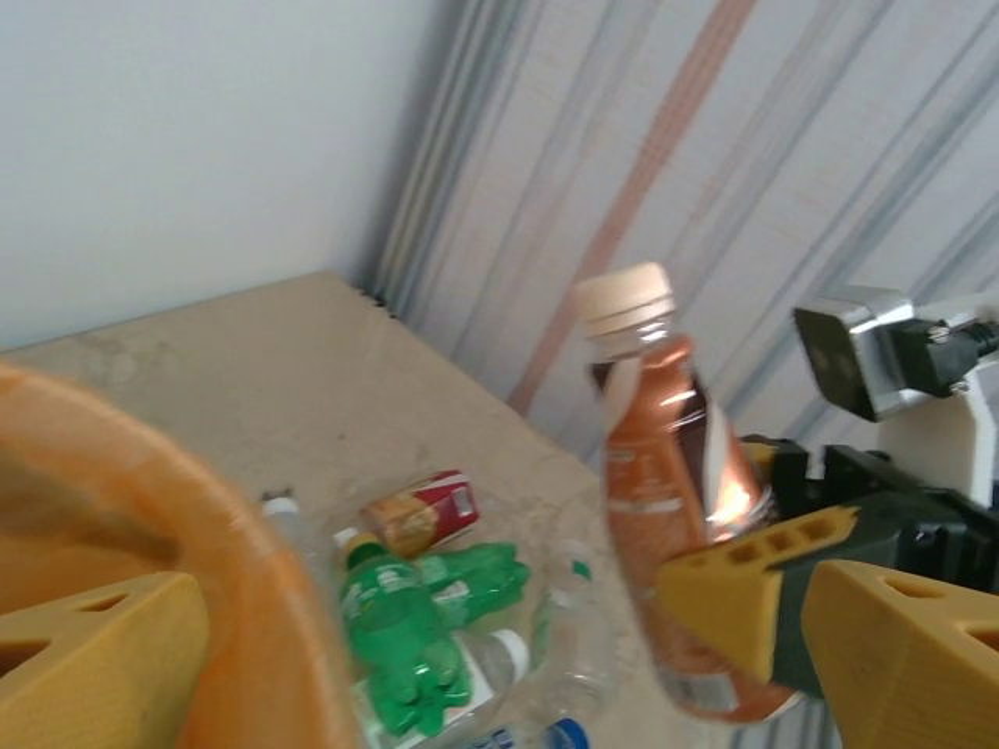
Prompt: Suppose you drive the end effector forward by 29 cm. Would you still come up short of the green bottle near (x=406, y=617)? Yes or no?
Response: No

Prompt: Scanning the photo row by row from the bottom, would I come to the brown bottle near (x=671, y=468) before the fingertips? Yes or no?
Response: No.

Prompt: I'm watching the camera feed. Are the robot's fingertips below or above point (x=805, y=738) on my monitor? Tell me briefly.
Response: In the photo, the robot's fingertips are above point (x=805, y=738).

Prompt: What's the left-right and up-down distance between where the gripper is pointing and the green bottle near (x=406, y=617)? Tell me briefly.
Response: 5.9 cm left and 24.5 cm down in the gripper's frame.

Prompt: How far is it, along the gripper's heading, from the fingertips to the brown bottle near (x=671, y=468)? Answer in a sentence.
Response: The brown bottle near (x=671, y=468) is 10.1 cm ahead.

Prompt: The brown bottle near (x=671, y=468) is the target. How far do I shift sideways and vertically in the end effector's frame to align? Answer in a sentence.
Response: To line the gripper up with the brown bottle near (x=671, y=468) in its own frame, it should move 5.9 cm right and 4.8 cm down.

